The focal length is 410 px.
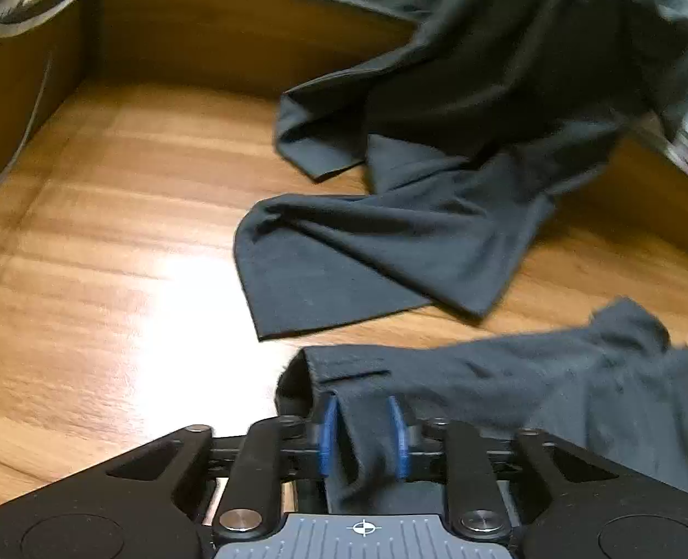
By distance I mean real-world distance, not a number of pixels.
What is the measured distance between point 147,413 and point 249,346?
77mm

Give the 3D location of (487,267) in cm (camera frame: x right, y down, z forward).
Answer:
(12.6, -1.1, 34.7)

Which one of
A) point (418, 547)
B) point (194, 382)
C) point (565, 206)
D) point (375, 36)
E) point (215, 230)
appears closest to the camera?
point (418, 547)

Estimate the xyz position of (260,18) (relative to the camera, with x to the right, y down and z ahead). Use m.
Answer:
(-0.088, -0.262, 0.348)

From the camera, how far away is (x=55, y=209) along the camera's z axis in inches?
10.23

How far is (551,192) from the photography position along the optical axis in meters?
0.377

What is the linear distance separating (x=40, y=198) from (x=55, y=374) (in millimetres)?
156

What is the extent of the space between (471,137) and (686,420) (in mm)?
388

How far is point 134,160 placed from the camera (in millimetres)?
313

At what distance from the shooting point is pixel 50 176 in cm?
27.6

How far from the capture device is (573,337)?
32.1 cm

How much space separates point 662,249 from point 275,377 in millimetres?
679

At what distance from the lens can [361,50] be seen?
38.2 centimetres

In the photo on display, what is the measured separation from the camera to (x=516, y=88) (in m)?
0.342

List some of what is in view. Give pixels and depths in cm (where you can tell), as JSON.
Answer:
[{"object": "varnished wooden tabletop", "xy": [93, 260], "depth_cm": 24.9}, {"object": "grey knit garment", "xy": [560, 387]}]

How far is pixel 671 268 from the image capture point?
20.80 inches

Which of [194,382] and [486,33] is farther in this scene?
[486,33]
